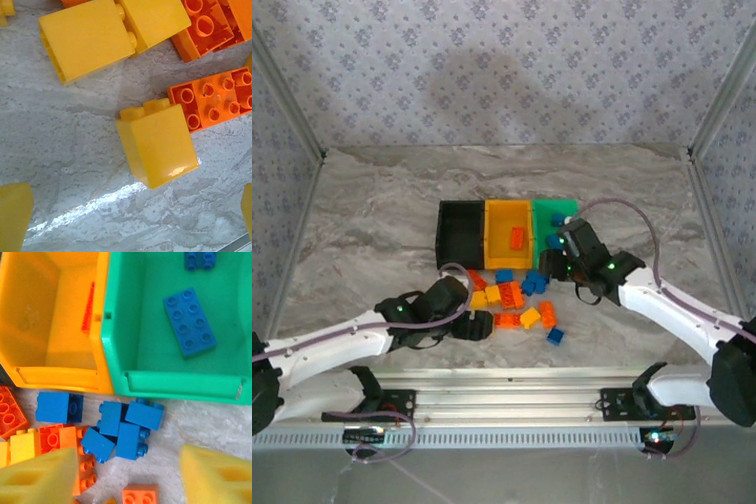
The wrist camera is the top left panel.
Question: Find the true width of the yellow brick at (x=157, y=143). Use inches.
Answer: About 1.6 inches.

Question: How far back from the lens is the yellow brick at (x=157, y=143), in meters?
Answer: About 0.126 meters.

